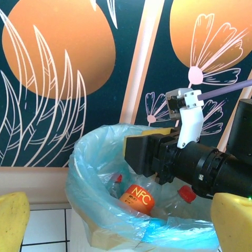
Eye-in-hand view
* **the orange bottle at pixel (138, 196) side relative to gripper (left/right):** right
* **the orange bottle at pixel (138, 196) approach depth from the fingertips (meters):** 0.208
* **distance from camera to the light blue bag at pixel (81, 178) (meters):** 0.263
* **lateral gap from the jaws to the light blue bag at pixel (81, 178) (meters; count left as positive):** +0.048
